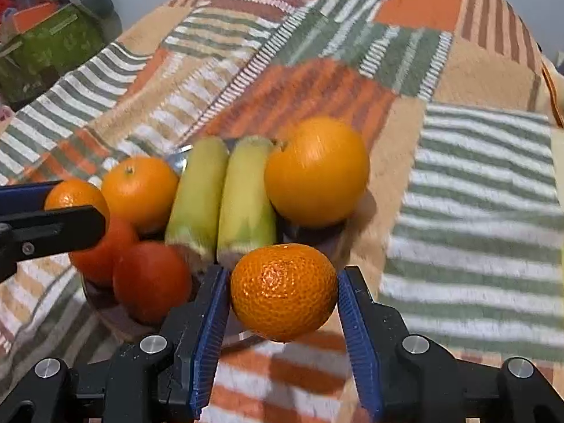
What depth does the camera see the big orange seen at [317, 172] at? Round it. It's about 19 cm away.
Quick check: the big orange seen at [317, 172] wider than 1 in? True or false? True.
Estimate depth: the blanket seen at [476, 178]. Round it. Around 24 cm.
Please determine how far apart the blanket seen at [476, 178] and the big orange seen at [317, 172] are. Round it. roughly 14 cm
